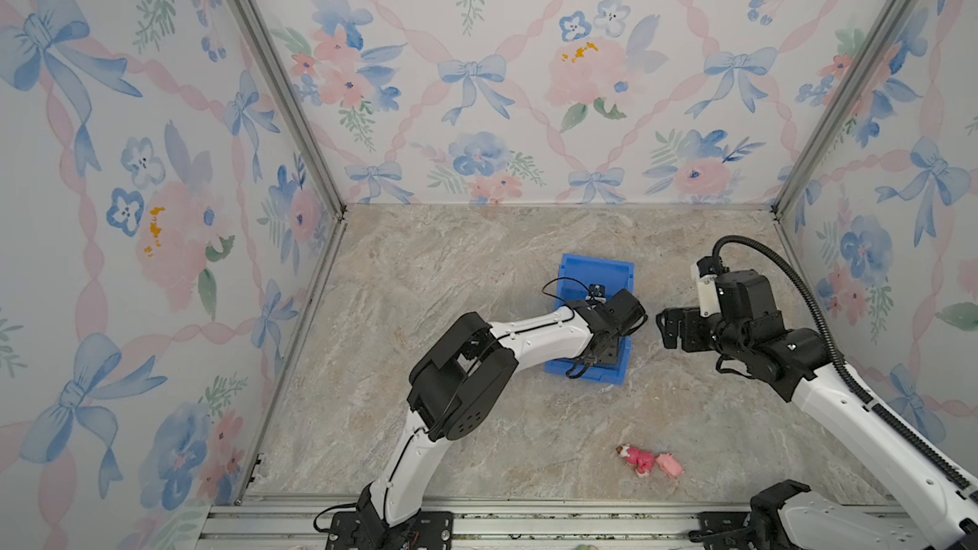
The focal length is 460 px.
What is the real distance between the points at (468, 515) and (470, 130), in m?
0.793
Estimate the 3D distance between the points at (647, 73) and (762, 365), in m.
0.663
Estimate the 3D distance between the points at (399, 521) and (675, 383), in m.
0.557
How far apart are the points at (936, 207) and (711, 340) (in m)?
0.482
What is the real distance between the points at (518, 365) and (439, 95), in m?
0.704
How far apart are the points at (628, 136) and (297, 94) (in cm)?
74.4
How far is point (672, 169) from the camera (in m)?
1.175
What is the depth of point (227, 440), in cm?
82.2
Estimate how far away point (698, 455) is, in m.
0.841
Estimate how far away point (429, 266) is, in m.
1.105
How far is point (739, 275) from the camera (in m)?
0.634
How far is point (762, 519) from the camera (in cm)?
66.2
